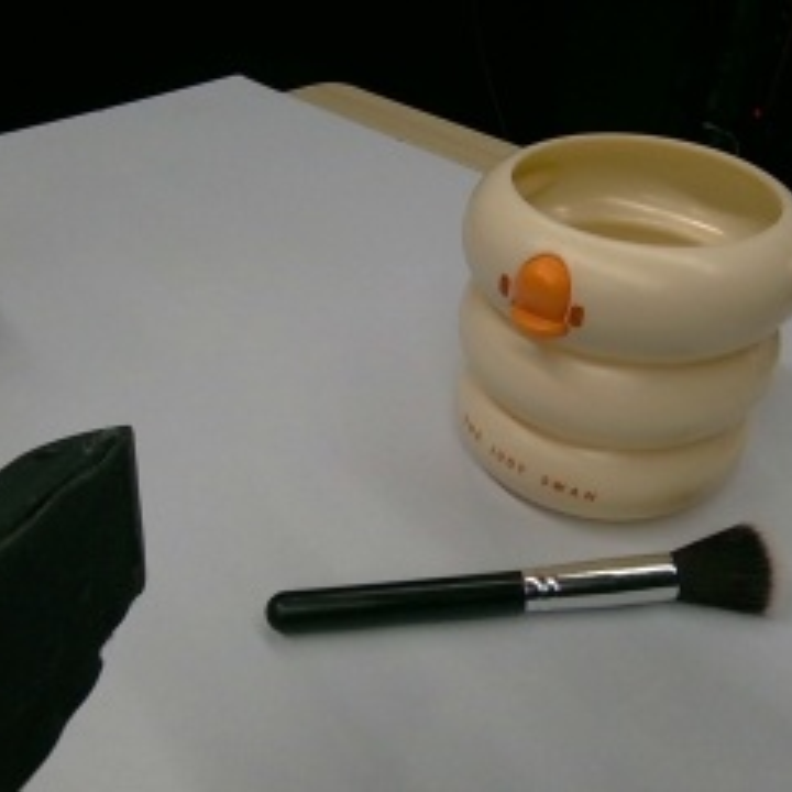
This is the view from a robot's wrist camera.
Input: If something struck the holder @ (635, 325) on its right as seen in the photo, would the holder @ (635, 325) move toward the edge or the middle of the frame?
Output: The middle.
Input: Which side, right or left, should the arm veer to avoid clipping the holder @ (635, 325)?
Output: Left.
